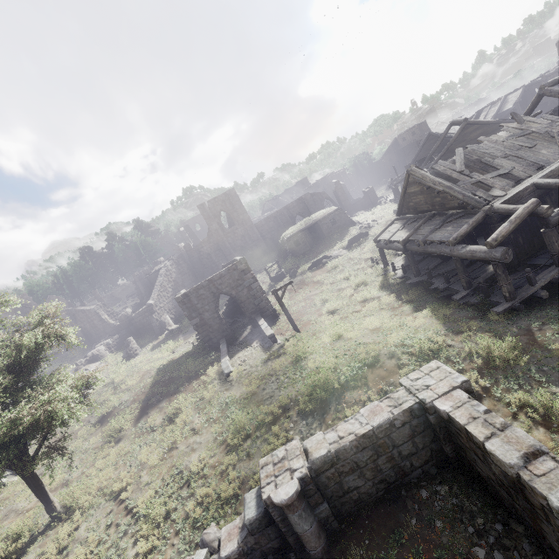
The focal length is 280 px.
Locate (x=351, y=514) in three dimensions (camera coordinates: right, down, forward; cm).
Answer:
(194, 634, 752)

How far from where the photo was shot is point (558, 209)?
11203 mm

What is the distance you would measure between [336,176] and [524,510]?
71447mm

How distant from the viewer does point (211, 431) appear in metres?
12.8

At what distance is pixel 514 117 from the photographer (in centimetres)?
1641

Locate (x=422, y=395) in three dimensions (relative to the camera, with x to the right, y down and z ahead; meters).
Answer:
(3.75, 3.04, 7.34)

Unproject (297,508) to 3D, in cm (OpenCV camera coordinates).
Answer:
(43, 551, 671)

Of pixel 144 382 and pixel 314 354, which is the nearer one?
pixel 314 354

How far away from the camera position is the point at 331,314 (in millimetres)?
18984

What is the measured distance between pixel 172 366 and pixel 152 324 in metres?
13.5

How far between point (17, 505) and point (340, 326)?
18821 mm

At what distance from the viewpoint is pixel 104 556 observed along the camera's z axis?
9.23m

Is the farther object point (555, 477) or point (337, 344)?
point (337, 344)

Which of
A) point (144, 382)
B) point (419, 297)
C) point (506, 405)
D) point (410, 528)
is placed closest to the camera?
point (410, 528)

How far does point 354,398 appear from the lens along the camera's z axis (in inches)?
435

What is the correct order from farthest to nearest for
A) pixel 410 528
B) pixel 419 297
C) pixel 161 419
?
pixel 419 297
pixel 161 419
pixel 410 528

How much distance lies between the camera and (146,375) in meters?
20.6

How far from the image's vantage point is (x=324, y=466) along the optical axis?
284 inches

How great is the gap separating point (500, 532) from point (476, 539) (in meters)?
0.52

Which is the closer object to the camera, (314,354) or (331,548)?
(331,548)

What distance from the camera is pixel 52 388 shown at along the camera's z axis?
33.3ft

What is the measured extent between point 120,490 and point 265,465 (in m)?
8.56

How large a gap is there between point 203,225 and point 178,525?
198 ft
